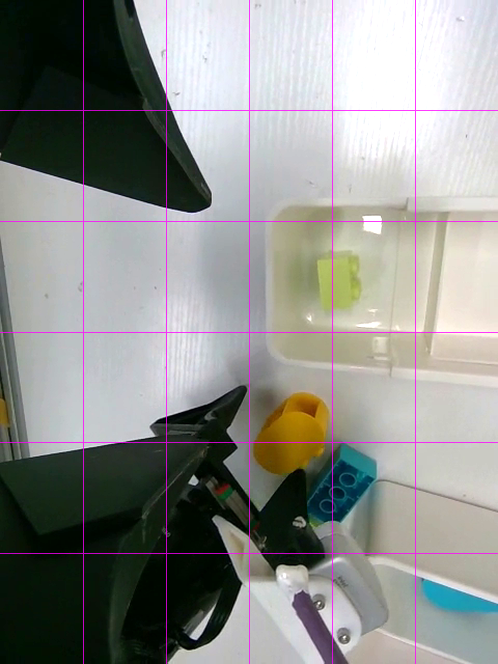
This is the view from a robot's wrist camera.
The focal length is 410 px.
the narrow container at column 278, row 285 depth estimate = 0.251m
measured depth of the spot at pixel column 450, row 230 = 0.251m
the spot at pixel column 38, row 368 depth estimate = 0.398m
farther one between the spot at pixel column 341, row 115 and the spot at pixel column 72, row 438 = the spot at pixel column 72, row 438
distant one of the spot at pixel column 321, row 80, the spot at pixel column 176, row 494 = the spot at pixel column 321, row 80
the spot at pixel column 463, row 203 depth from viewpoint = 0.197m
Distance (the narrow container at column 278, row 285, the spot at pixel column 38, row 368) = 0.275m
